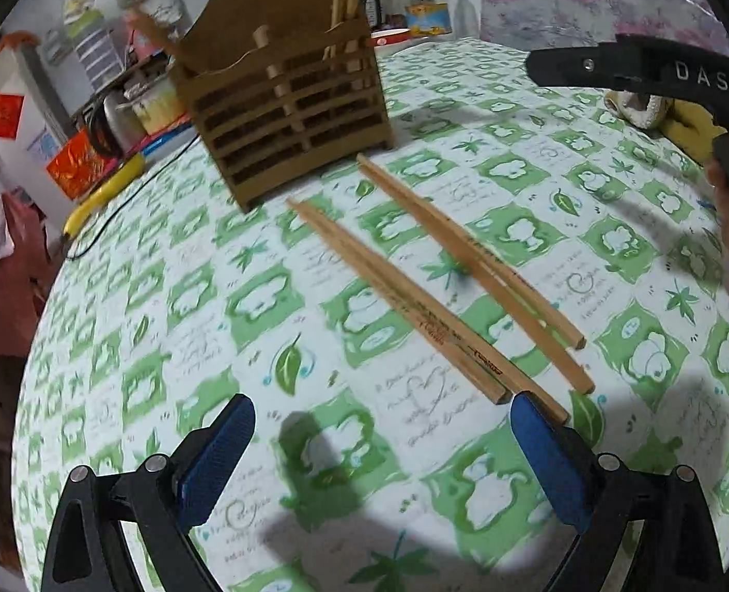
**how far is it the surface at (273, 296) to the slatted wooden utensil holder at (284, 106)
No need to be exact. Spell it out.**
one hundred forty-two millimetres

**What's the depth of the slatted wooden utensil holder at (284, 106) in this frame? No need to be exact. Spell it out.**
one hundred ninety-eight millimetres

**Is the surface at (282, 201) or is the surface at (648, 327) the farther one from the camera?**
the surface at (282, 201)

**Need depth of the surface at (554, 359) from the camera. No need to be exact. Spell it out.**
one hundred thirteen millimetres

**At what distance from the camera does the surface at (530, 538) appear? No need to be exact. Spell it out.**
seventy-four millimetres

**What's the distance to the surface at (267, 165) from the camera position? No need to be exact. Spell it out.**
two hundred twenty-six millimetres

